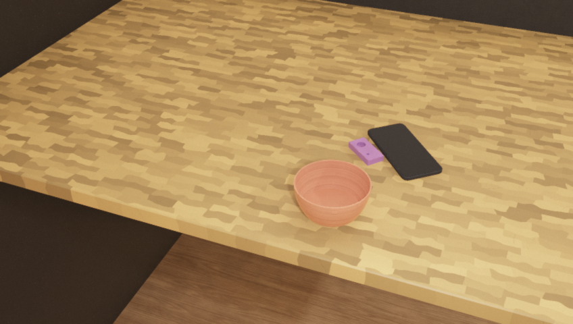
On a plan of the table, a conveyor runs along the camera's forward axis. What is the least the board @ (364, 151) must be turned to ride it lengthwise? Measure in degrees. 27
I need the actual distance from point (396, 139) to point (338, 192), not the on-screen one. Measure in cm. 18
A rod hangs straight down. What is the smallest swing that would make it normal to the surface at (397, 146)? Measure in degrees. 0
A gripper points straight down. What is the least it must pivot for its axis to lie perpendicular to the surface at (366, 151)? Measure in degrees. 1
